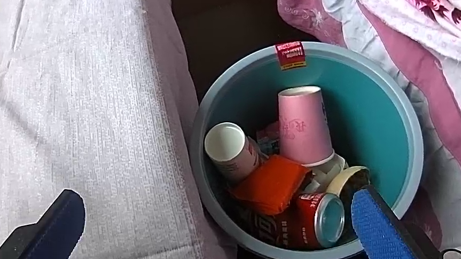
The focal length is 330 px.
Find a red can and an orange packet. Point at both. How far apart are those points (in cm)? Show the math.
Red can: pixel (310, 220), depth ≈ 29.4 cm
Orange packet: pixel (272, 186), depth ≈ 32.0 cm
Difference across the image ≈ 4.5 cm
Depth difference = 32.0 − 29.4 = 2.6 cm
Total distance = √(difference across the image² + depth difference²) = √(4.5² + 2.6²) = 5.2 cm
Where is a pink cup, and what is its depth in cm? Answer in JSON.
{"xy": [302, 127], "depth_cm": 37.2}
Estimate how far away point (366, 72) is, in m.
0.34
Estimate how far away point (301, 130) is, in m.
0.37
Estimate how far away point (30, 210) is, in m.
0.25
